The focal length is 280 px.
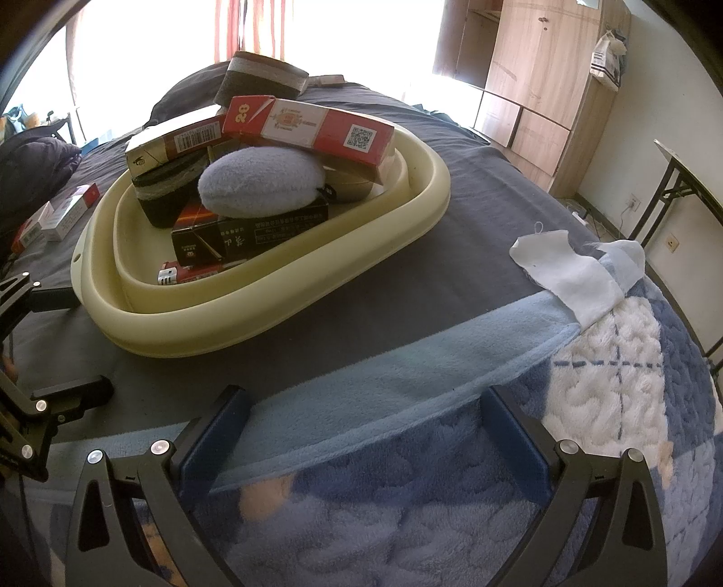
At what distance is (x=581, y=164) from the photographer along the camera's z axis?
3.995 ft

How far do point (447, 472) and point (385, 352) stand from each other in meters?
0.055

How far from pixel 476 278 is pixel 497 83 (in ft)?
6.633

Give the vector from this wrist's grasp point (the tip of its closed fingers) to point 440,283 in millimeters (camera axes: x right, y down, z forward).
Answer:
(39, -48, 12)

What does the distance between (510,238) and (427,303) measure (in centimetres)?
8.7

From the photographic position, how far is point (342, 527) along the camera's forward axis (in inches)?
2.76

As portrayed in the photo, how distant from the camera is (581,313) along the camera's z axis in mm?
120

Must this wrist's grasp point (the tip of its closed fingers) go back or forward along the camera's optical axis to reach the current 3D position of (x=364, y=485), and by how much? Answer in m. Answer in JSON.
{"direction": "back", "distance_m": 0.046}

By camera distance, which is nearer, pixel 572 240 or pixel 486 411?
pixel 486 411

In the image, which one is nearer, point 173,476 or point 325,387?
point 173,476

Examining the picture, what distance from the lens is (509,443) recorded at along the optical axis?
7.5cm

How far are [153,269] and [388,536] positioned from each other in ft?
0.608

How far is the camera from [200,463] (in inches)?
2.52

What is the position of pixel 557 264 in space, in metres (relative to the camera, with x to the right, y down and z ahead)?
(0.124, -0.026, 0.144)

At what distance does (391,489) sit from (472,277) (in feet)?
0.367

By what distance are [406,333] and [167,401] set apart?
116mm

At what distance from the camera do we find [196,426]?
0.073m

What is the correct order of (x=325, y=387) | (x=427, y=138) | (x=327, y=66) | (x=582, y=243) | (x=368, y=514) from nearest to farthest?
(x=368, y=514) → (x=325, y=387) → (x=582, y=243) → (x=427, y=138) → (x=327, y=66)

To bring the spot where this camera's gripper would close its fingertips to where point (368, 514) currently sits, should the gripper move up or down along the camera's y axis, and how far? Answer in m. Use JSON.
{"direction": "down", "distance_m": 0.033}

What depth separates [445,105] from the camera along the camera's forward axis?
1.735 meters

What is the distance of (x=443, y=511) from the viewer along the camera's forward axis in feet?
0.243

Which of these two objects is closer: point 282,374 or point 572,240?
point 282,374

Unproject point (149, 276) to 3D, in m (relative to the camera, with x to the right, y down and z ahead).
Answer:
(-0.131, -0.018, 0.135)

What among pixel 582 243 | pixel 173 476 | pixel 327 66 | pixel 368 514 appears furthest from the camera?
pixel 327 66

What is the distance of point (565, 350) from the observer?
0.354ft

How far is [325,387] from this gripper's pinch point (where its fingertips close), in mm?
29

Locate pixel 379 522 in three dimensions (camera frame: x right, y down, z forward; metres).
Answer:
(0.006, 0.072, 0.072)
